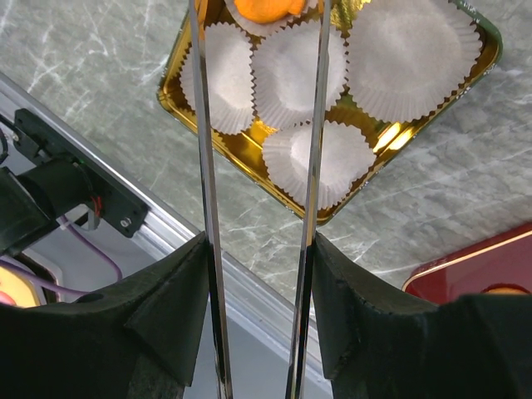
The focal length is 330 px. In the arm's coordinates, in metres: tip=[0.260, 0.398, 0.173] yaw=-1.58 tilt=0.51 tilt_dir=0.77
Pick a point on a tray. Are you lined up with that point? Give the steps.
Tray: at (386, 139)
Spot straight below the gripper: (330, 140)
Offset right in the image: about 0.043 m
Offset up in the image: about 0.007 m
Image right, in the arm's axes = (cos(yaw), sin(yaw)) = (cos(-1.58), sin(-1.58)) = (-0.009, -1.000)
Image up, in the arm's axes = (-sin(yaw), cos(yaw)) = (1.000, -0.009)
Move = offset right * image right + offset up * image up = 0.043 * (-0.009, -1.000) + 0.007 * (1.000, -0.009) = (0.007, -0.043) m
New position = tip + move = (0.260, 0.398) + (0.007, -0.043) = (0.267, 0.355) m
Length of the move = sqrt(0.007^2 + (-0.043)^2) = 0.044 m
Lined up (within 0.02 m)? 0.044 >= 0.02, so no
